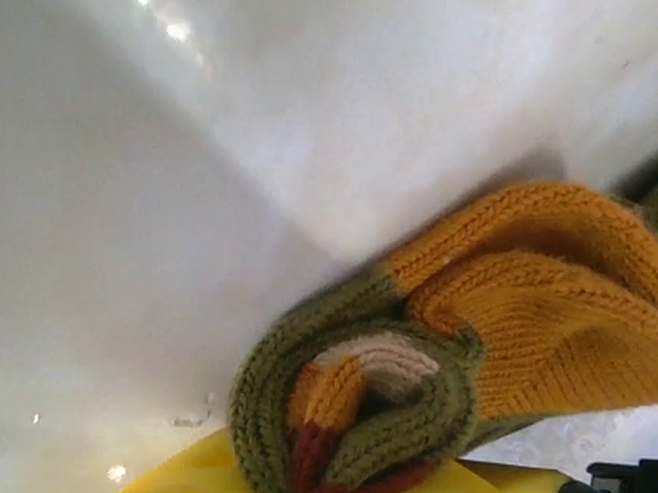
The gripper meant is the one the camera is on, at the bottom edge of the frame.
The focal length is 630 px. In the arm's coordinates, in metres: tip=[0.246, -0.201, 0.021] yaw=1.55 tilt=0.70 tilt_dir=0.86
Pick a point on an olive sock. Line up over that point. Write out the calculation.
Olive sock: at (522, 321)
Spot straight below the gripper: (274, 418)
Offset right in the picture ≈ 0.035 m
Offset up in the picture ≈ 0.017 m
Picture right, in the arm's axes = (cos(yaw), sin(yaw)) = (cos(1.55), sin(1.55)) = (0.021, 1.000)
Picture up, in the arm's axes = (-sin(yaw), cos(yaw)) = (-1.000, 0.021)
Move = offset right × picture right + offset up × picture up = 0.035 × (0.021, 1.000) + 0.017 × (-1.000, 0.021) = (-0.016, 0.035) m
Goal = tip + move = (0.246, -0.201) + (-0.016, 0.035) = (0.230, -0.166) m
Distance to move = √((-0.016)² + 0.035²) = 0.038 m
Lined up before moving (within 0.02 m)? 0.038 ≥ 0.02, so no
